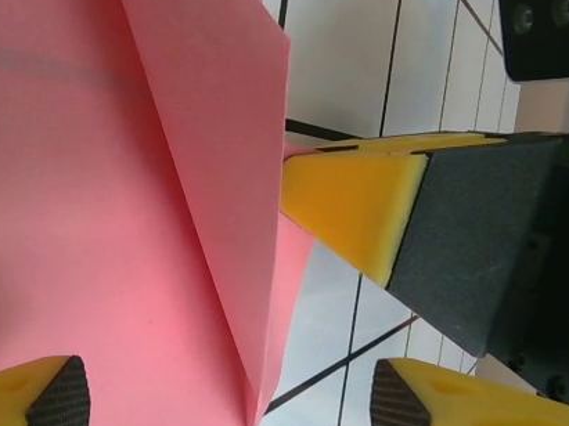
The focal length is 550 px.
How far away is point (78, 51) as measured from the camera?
102mm

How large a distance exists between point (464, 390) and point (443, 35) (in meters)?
0.274

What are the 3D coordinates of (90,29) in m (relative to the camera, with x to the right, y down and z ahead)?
(-0.038, -0.036, 0.103)

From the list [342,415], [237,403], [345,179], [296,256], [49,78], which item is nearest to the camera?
[49,78]

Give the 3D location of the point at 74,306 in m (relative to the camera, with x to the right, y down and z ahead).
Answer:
(-0.044, 0.020, 0.112)

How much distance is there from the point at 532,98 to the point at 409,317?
38.1 centimetres

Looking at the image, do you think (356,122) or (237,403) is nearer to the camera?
(237,403)

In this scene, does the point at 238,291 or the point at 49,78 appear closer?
the point at 49,78

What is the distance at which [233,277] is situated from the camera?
13.2cm

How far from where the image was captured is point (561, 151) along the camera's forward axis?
0.148 m

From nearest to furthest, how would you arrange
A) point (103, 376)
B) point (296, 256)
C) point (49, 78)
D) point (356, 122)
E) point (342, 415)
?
point (49, 78), point (103, 376), point (296, 256), point (356, 122), point (342, 415)

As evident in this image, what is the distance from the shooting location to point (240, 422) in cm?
18.0

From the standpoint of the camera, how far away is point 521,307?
0.157 meters

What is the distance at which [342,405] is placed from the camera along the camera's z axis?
0.878 ft

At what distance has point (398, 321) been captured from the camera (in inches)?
12.95

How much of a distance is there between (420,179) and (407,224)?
12 mm

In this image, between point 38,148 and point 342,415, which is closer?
point 38,148

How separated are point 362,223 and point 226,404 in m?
0.074

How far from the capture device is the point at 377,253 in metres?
0.140

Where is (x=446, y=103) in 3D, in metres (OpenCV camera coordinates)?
(0.098, -0.068, 0.345)

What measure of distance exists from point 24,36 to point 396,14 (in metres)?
0.193

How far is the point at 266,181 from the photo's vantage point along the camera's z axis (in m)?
0.121
